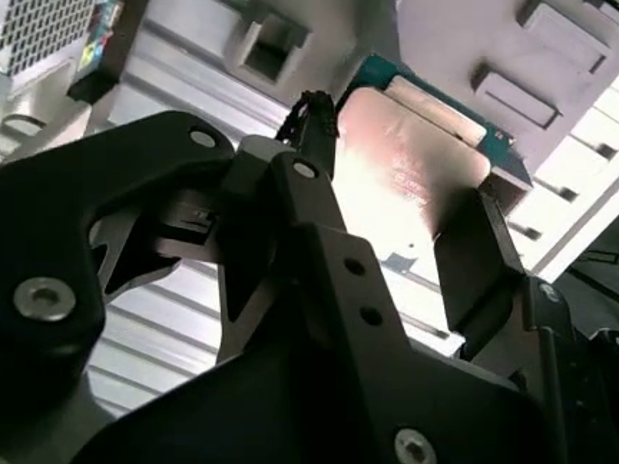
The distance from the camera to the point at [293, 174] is four inches.
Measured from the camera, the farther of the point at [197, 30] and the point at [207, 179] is the point at [197, 30].
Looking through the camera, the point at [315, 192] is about four inches away.
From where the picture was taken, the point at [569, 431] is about three inches away.
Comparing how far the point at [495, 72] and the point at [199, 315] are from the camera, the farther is the point at [199, 315].
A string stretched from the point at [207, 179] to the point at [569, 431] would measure three inches.
